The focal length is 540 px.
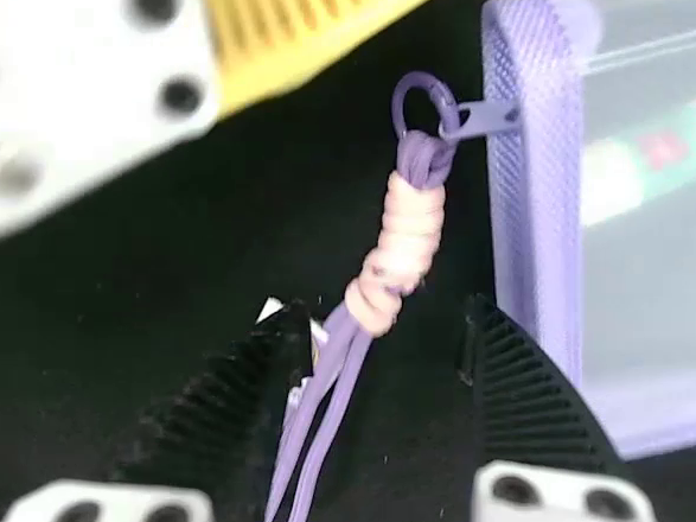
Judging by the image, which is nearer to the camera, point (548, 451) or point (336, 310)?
point (548, 451)

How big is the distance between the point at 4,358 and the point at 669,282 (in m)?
0.207

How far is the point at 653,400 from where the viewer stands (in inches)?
6.85

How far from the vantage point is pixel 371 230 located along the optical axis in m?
0.156

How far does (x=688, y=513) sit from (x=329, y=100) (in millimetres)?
192

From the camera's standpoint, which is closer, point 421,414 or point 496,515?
point 496,515

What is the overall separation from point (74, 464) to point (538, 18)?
0.648ft

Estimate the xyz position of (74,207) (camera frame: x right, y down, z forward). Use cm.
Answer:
(-7.8, -1.6, 15.5)

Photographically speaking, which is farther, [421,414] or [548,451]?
[421,414]

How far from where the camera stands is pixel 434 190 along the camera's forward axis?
13.2 cm

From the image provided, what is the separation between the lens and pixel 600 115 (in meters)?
0.139

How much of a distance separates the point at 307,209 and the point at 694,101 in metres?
0.106

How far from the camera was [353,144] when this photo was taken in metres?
0.146

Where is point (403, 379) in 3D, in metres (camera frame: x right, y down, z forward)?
(0.018, 0.038, 0.176)

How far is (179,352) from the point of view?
17.3 centimetres

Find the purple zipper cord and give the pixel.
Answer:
(395, 267)

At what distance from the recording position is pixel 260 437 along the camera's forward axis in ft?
0.325

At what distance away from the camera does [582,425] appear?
90 millimetres
